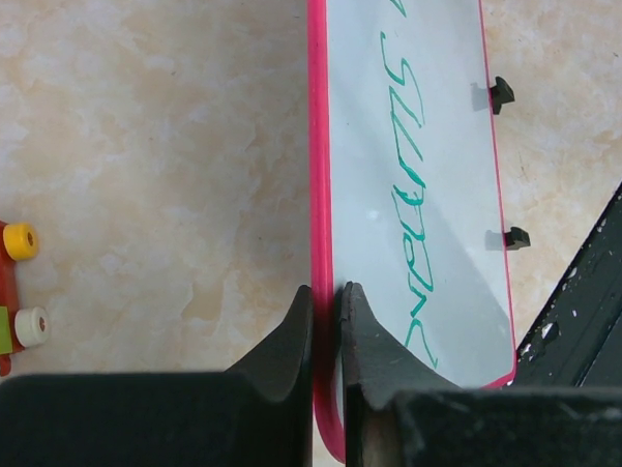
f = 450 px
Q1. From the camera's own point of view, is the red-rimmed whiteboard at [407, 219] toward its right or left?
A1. right

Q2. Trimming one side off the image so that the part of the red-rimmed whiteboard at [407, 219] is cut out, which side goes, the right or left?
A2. right

